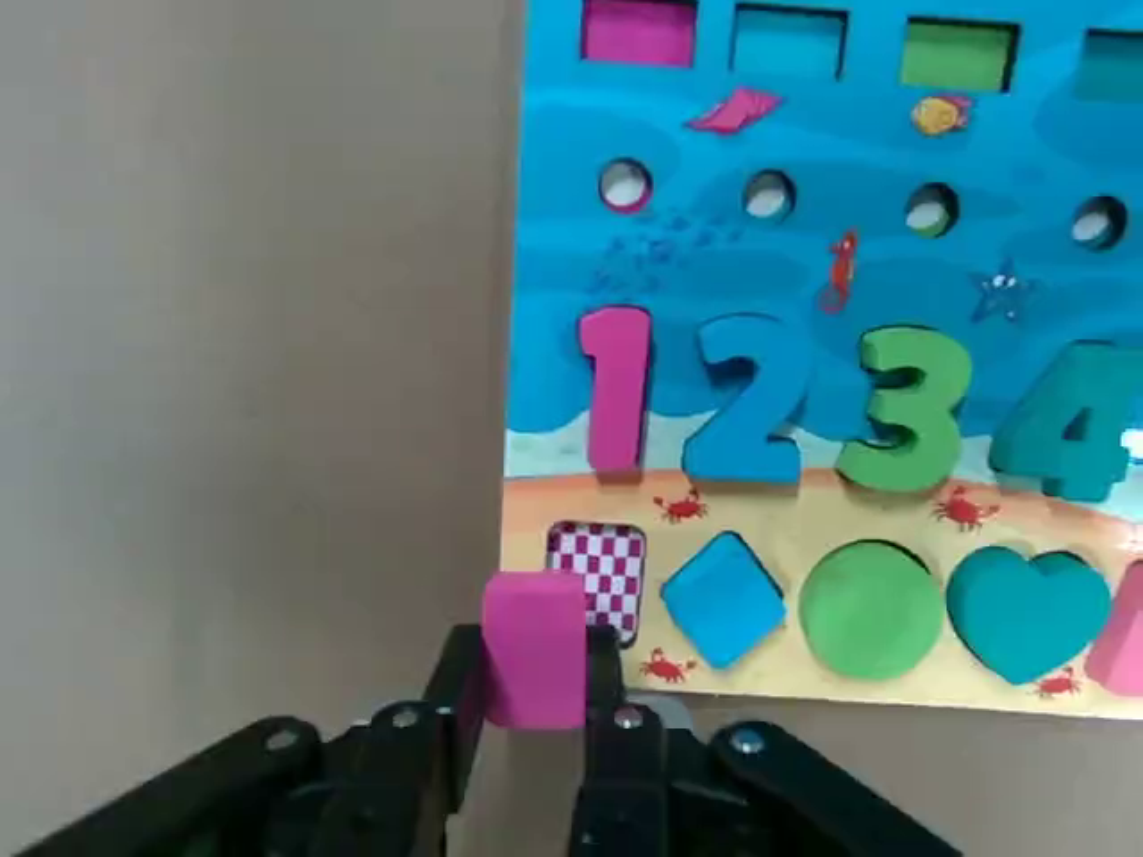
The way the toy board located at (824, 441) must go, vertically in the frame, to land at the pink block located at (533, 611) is down.
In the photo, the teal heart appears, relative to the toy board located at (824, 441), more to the right.
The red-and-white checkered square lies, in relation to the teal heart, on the left side of it in the image.
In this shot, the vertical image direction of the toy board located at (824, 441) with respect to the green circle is up.
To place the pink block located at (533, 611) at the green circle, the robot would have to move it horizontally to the right in the image.
